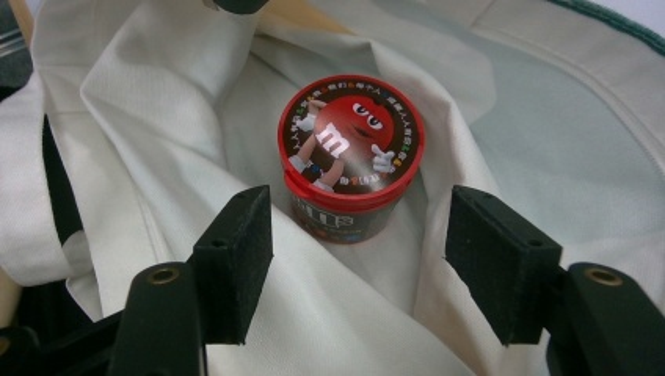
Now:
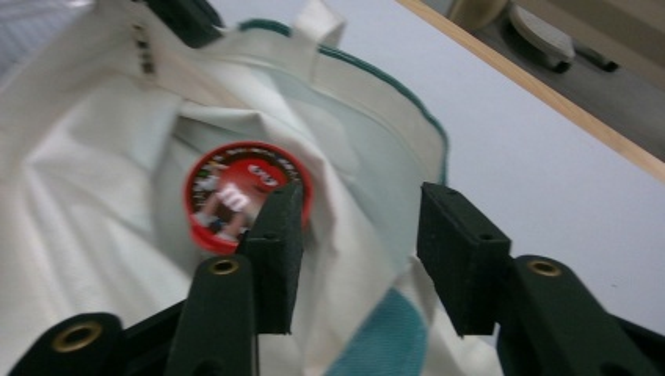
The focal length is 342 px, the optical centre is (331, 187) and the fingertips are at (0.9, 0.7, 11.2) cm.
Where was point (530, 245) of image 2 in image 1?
out of view
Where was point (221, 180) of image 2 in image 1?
[319, 120]
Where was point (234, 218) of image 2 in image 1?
[331, 165]
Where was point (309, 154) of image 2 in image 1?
[431, 95]
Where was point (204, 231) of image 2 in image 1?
[298, 176]
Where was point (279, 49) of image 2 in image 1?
out of view
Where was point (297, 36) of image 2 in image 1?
out of view
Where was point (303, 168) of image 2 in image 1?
[415, 110]
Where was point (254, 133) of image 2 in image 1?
[362, 65]
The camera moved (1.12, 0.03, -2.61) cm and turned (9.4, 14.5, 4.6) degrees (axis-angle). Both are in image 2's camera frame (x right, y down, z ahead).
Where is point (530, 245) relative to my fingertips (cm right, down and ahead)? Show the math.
In image 1: out of view, so can't triangulate
Estimated depth ≈ 27.8 cm
Right of the camera = (x - centre x) · depth / focal length = (530 - 331) · 27.8 / 342 = 16.2 cm
Down from the camera = (y - centre y) · depth / focal length = (245 - 187) · 27.8 / 342 = 4.7 cm
From the fingertips = (right, down, depth) - fingertips = (16.2, 4.7, 27.8) - (0.9, 0.7, 11.2) = (15.3, 4.0, 16.6) cm
Would the fingertips close on that exact spot? no
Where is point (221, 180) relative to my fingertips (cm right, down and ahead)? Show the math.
In image 1: (319, 120)
Lens distortion: small
Corrected for the turn = (319, 120) rotated by (-9.4, -14.5, -4.6) degrees = (227, 180)
Parallax in x = 227 - 221 = 6 px, too small to triangulate
Estimated depth ≈ 17.0 cm
Right of the camera = (x - centre x) · depth / focal length = (221 - 331) · 17.0 / 342 = -5.5 cm
Down from the camera = (y - centre y) · depth / focal length = (180 - 187) · 17.0 / 342 = -0.3 cm
From the fingertips = (right, down, depth) - fingertips = (-5.5, -0.3, 17.0) - (0.9, 0.7, 11.2) = (-6.4, -1.0, 5.8) cm
Would the fingertips close on that exact spot? no
